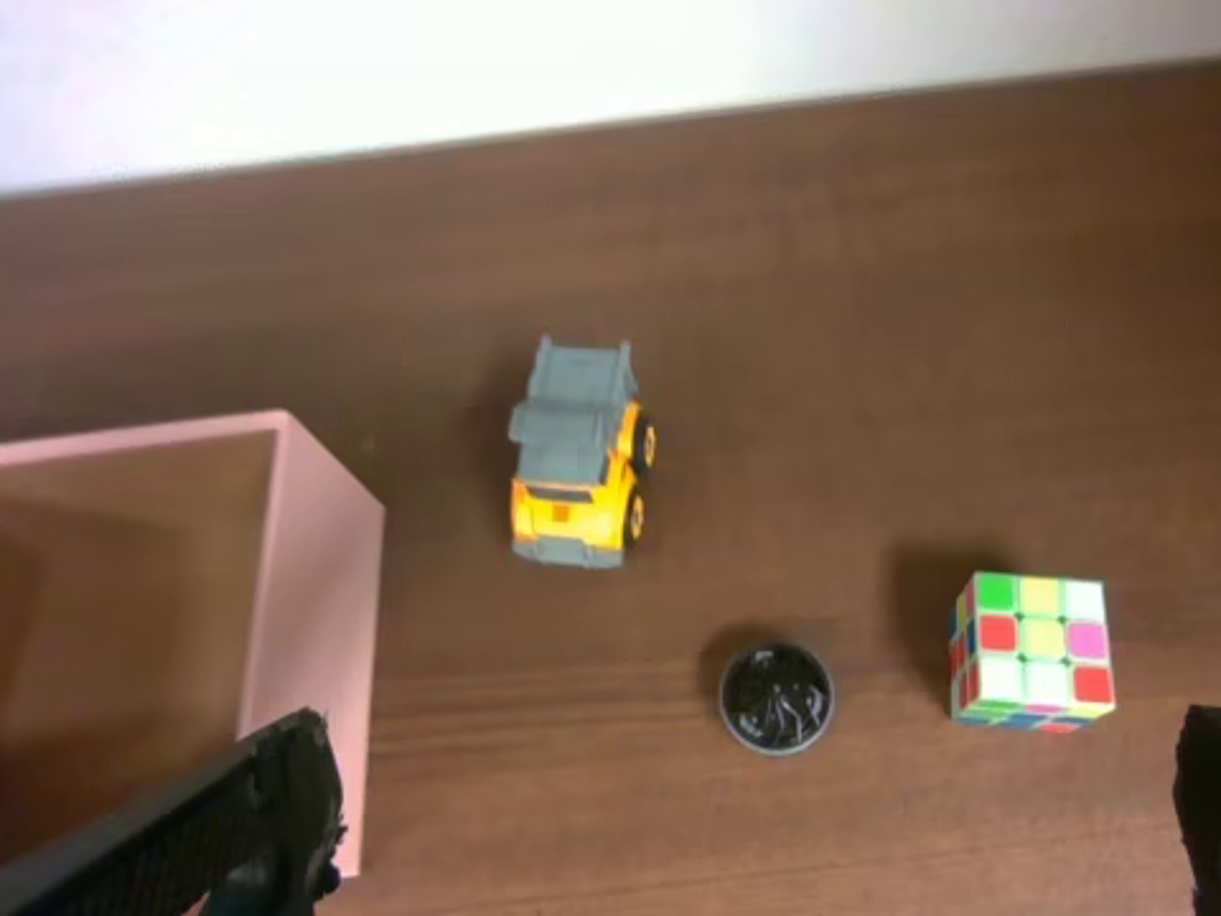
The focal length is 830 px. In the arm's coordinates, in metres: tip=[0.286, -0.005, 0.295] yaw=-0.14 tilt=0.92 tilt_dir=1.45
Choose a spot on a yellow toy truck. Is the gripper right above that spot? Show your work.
Yellow toy truck: at (578, 428)
Spot straight below the gripper: (753, 863)
Error right in the image ≈ -0.079 m
Error up in the image ≈ 0.179 m
Image right, in the arm's axes = (cos(yaw), sin(yaw)) = (cos(-0.14), sin(-0.14)) = (0.990, -0.140)
Image up, in the arm's axes = (-sin(yaw), cos(yaw)) = (0.140, 0.990)
Move = error right × image right + error up × image up = -0.079 × (0.990, -0.140) + 0.179 × (0.140, 0.990) = (-0.053, 0.188) m
Target = tip + move = (0.286, -0.005) + (-0.053, 0.188) = (0.233, 0.183) m
Distance to move = √((-0.053)² + 0.188²) = 0.195 m
Lined up (within 0.02 m)? 0.195 ≥ 0.02, so no
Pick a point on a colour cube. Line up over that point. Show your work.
Colour cube: at (1031, 665)
Spot straight below the gripper: (753, 863)
Error right in the image ≈ 0.118 m
Error up in the image ≈ 0.073 m
Image right, in the arm's axes = (cos(yaw), sin(yaw)) = (cos(-0.14), sin(-0.14)) = (0.990, -0.140)
Image up, in the arm's axes = (-sin(yaw), cos(yaw)) = (0.140, 0.990)
Move = error right × image right + error up × image up = 0.118 × (0.990, -0.140) + 0.073 × (0.140, 0.990) = (0.127, 0.056) m
Target = tip + move = (0.286, -0.005) + (0.127, 0.056) = (0.413, 0.051) m
Distance to move = √(0.127² + 0.056²) = 0.139 m
Already lined up (within 0.02 m)? 0.139 ≥ 0.02, so no
